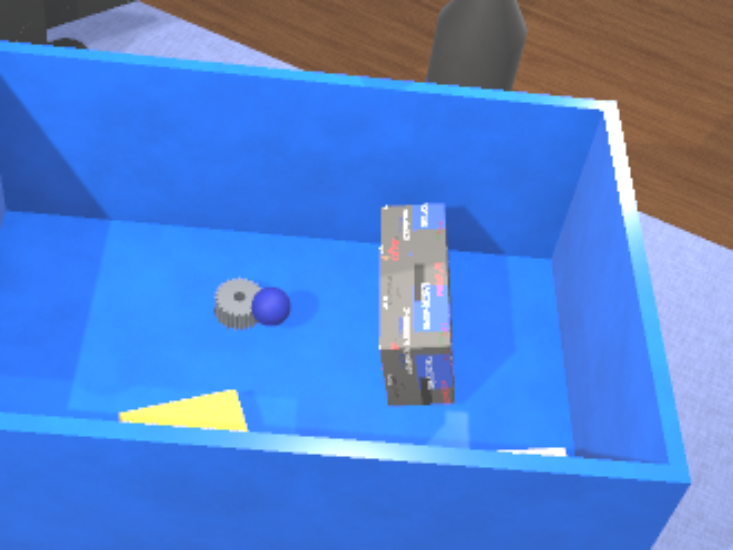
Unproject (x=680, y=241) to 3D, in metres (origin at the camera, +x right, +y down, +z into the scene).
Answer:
(0.346, -0.037, 1.291)

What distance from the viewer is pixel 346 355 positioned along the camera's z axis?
1138 millimetres

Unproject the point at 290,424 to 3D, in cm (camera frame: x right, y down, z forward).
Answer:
(-6.9, 13.5, 108.3)

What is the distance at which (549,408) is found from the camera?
112.7 cm

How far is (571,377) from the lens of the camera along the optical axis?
1129mm

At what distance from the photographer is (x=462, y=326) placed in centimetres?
117.7

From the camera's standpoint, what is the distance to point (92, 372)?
1092mm

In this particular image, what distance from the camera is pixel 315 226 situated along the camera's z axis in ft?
3.98

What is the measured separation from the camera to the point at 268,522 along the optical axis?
89.1cm

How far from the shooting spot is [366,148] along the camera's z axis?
3.690ft

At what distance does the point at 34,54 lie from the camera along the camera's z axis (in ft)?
3.42

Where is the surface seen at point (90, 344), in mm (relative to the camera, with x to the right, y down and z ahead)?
(-261, 65, 1112)
